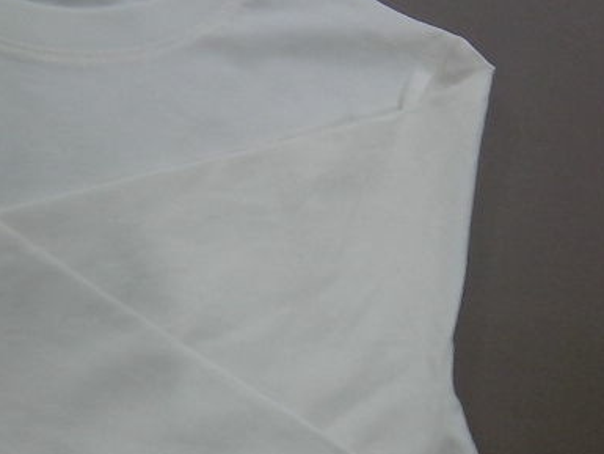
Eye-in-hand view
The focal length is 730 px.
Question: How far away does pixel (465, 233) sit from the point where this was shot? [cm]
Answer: Around 36.4 centimetres.

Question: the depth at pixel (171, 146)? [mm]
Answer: 323 millimetres, roughly.

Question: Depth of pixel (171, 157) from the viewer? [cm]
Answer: It's about 32.1 centimetres away.

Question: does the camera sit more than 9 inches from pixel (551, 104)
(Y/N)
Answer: Y

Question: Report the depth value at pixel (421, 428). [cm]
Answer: Estimated at 31.8 centimetres.

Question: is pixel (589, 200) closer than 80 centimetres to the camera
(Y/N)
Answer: Y

